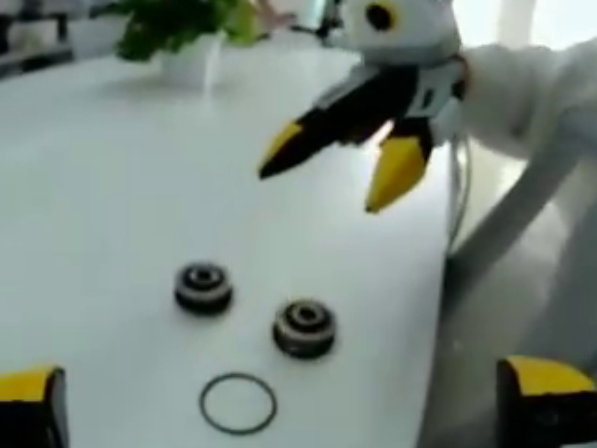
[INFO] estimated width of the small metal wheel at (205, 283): 1.5 in
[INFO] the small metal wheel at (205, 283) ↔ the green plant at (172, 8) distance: 27.0 in
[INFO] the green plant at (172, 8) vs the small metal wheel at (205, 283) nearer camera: the small metal wheel
